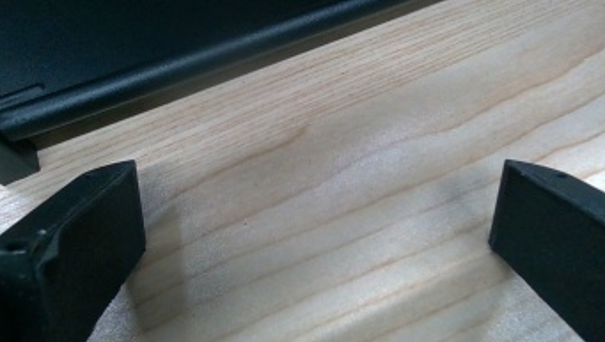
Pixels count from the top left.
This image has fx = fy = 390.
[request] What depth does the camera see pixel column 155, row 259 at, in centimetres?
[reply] 11.1 centimetres
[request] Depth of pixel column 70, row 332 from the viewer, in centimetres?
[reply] 6.8 centimetres
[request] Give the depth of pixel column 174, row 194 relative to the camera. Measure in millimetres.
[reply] 131 millimetres
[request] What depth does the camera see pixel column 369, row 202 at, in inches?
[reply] 5.2 inches
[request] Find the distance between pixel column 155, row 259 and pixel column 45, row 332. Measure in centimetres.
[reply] 4.9 centimetres
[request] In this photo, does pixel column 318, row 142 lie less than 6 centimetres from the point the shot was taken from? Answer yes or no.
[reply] no
